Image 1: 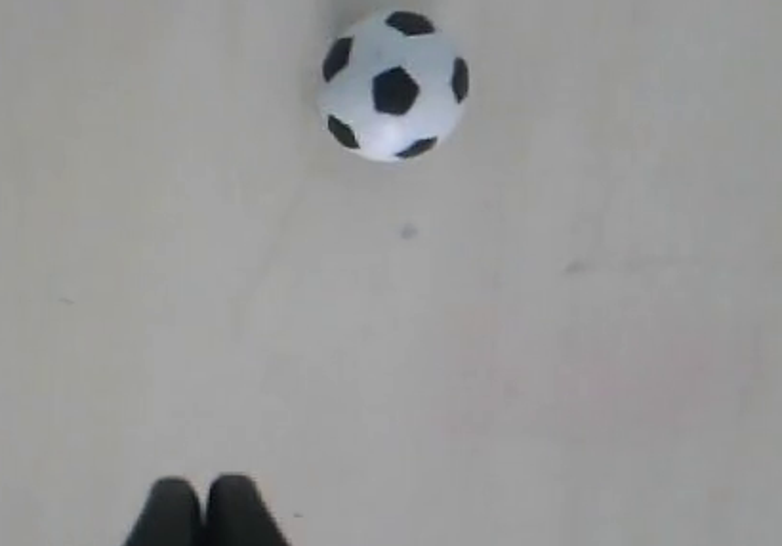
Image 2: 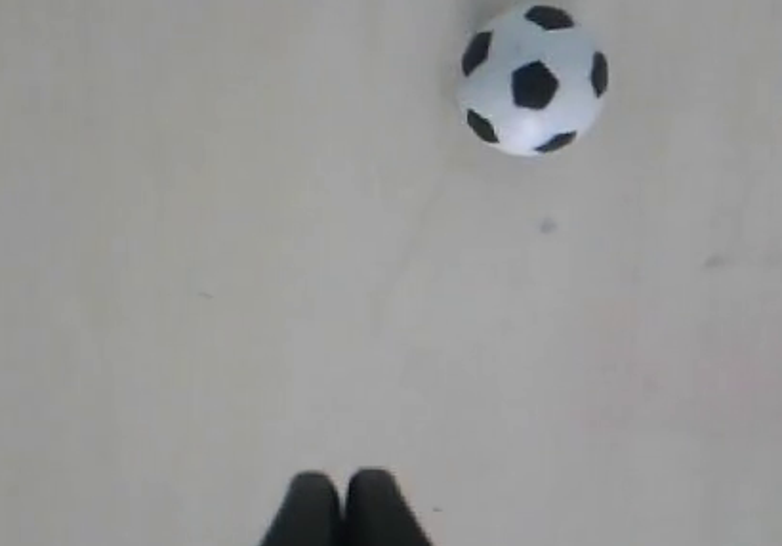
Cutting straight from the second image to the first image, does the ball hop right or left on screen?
left
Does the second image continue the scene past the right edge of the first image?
no
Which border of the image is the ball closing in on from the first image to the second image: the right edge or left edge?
right edge
